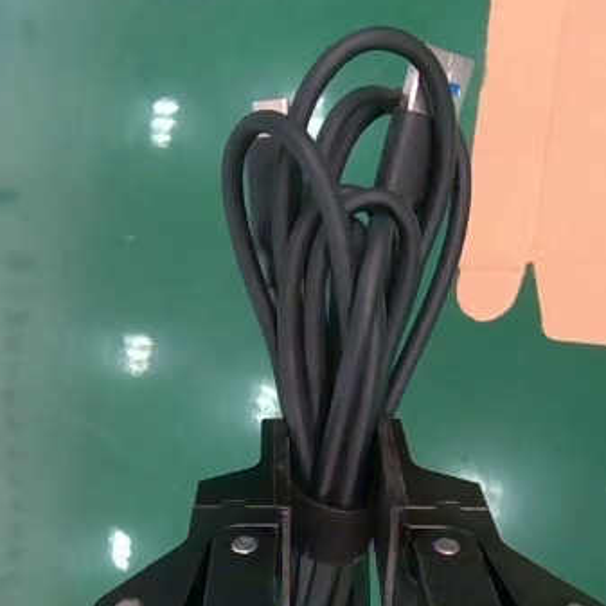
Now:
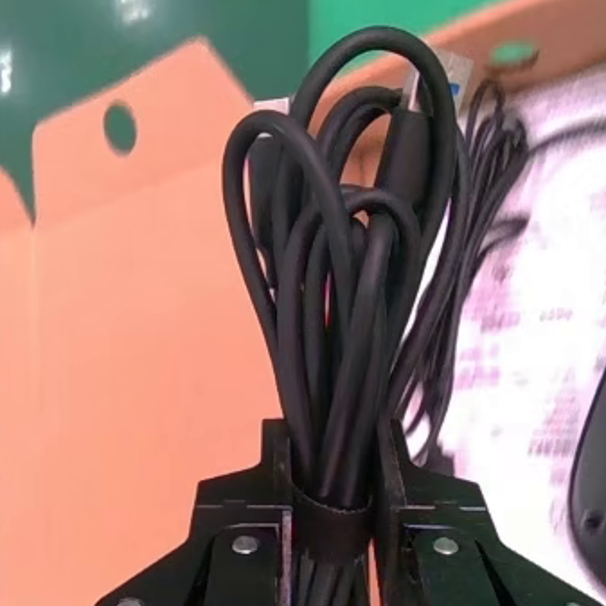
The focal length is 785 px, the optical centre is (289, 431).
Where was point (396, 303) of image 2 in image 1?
on the gripper
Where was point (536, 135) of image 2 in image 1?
out of view
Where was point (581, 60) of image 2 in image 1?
out of view
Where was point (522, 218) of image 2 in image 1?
out of view
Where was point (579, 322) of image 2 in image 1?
out of view
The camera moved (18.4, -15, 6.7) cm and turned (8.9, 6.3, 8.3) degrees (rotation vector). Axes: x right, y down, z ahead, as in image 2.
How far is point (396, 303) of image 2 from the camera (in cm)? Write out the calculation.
Same point in image 1: it moves with the camera, so can't triangulate
Depth ≈ 14.4 cm
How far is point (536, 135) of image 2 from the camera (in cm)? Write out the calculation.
Same point in image 1: out of view, so can't triangulate
Depth ≈ 26.7 cm
